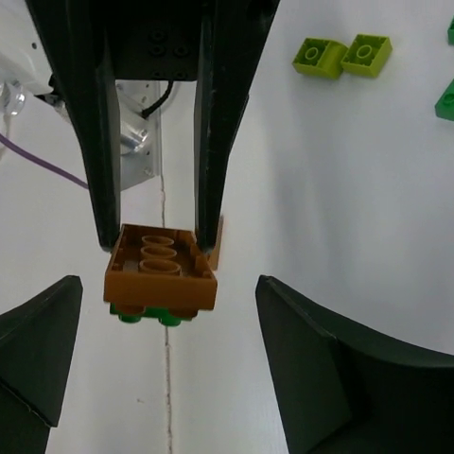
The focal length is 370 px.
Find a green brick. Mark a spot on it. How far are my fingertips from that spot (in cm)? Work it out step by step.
Where the fingertips would meet: pixel (168, 285), depth ≈ 14.9 cm
Green brick: pixel (318, 57), depth ≈ 38.6 cm
Forward = object depth − fingertip depth = 38.6 − 14.9 = 23.7 cm
Right of the fingertips ≈ 15.3 cm
Down from the fingertips ≈ -20.4 cm
Total distance = √(forward² + right² + down²) = √(23.7² + 15.3² + (-20.4)²) = 34.8 cm
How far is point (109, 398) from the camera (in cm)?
47.2
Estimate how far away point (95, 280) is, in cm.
54.5
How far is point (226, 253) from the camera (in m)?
0.420
